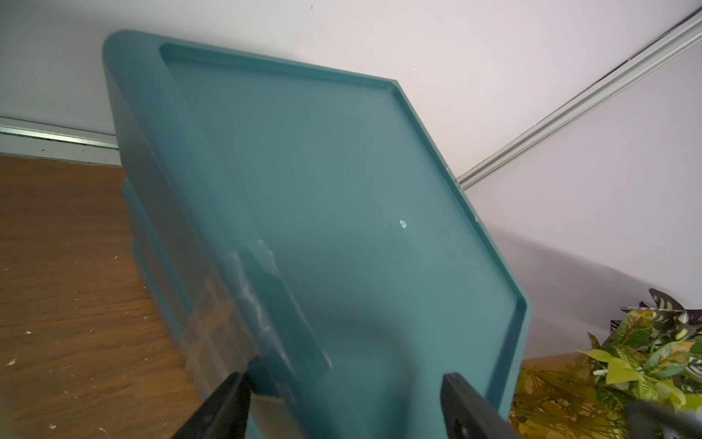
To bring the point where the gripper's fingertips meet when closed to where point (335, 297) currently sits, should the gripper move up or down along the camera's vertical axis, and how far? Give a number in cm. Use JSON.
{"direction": "up", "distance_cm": 2.6}

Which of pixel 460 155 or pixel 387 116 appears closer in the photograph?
pixel 387 116

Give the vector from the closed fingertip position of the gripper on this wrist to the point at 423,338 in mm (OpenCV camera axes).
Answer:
(34, -3, 22)

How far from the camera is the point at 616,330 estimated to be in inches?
15.03

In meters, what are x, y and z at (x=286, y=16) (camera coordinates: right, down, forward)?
(-0.059, -0.184, 0.225)

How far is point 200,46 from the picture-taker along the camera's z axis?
10.3cm

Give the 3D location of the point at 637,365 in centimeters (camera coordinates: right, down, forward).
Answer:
(40.8, 17.7, 34.8)

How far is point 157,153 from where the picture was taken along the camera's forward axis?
0.082 meters

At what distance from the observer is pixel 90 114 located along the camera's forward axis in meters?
0.249

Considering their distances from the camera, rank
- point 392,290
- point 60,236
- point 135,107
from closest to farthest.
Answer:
1. point 135,107
2. point 392,290
3. point 60,236

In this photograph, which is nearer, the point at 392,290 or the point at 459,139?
the point at 392,290

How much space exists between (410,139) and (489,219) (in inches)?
21.43

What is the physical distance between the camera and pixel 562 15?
12.64 inches

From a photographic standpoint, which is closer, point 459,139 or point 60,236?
point 60,236

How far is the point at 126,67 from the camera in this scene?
85 mm

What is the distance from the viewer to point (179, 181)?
0.260 feet

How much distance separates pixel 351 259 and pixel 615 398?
20.04 inches

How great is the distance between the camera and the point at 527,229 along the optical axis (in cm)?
58.0

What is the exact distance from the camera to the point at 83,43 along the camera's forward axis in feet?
0.653

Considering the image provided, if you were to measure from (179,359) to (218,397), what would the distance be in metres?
0.207

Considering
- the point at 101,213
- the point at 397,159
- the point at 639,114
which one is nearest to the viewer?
the point at 397,159

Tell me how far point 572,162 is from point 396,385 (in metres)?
0.647

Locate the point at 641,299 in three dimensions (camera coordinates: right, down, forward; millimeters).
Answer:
(564, 121, 476)

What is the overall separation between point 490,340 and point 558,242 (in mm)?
543

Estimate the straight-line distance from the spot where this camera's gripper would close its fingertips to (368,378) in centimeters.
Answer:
0.7

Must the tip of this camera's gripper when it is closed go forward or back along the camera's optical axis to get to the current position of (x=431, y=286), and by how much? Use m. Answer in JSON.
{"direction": "forward", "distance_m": 0.042}

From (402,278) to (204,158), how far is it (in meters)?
0.098
